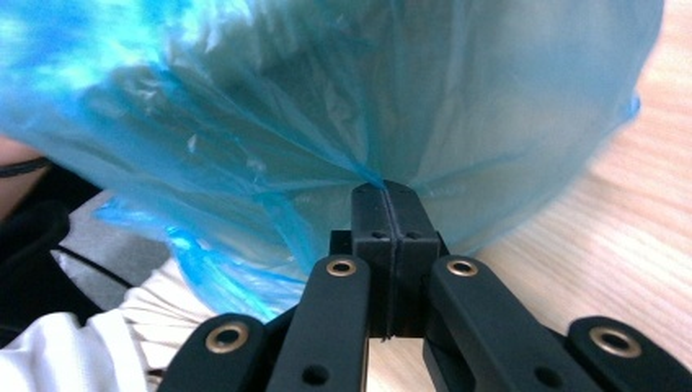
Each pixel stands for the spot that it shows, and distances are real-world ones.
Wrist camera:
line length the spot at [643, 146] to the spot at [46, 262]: 59.1 centimeters
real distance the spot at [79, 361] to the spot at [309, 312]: 33.2 centimeters
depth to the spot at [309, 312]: 6.1 centimeters
